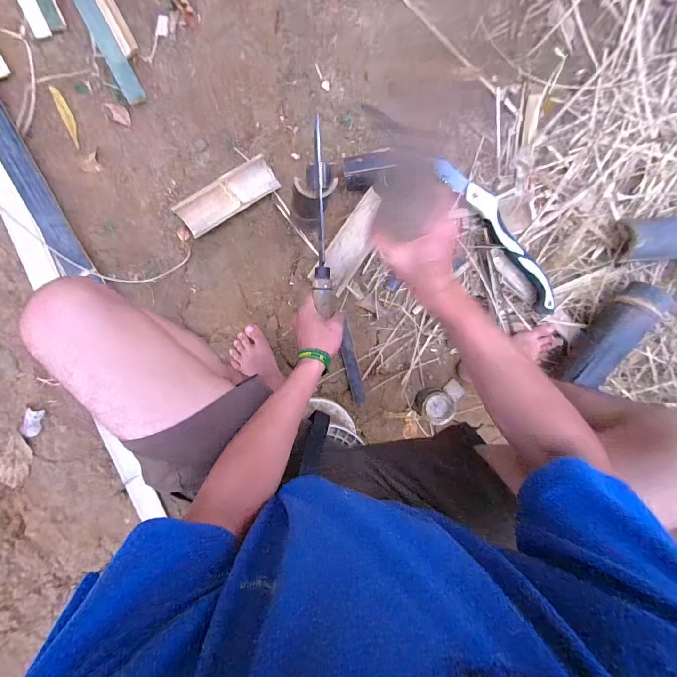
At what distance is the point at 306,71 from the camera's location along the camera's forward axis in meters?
0.730

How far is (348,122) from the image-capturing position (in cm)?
76.7

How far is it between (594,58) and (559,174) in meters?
0.257

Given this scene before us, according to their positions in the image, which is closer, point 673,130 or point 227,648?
point 227,648

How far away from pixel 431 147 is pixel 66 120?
2.507ft

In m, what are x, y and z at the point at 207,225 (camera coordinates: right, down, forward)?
(-0.279, -0.241, 0.746)

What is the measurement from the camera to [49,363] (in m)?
0.386

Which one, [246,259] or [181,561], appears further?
[246,259]

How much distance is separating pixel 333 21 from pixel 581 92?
0.544 metres

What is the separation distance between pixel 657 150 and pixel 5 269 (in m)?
1.430

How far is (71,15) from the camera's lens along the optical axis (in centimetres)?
66.8

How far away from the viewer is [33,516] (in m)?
0.786

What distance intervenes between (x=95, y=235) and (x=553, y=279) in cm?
101.5

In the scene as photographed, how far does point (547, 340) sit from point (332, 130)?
0.693m

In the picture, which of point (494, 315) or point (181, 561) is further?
point (494, 315)

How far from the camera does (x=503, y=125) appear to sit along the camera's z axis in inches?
29.77

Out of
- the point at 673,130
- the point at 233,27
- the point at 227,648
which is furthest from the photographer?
the point at 673,130

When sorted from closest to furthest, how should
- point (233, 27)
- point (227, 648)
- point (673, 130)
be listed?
1. point (227, 648)
2. point (233, 27)
3. point (673, 130)

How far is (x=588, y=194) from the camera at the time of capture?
2.496 feet

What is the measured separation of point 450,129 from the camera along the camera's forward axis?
2.529 feet

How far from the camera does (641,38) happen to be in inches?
29.45

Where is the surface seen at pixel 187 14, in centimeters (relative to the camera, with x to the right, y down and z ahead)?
(-29.5, -63.4, 68.3)

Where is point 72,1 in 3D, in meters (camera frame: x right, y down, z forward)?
(-0.501, -0.634, 0.658)
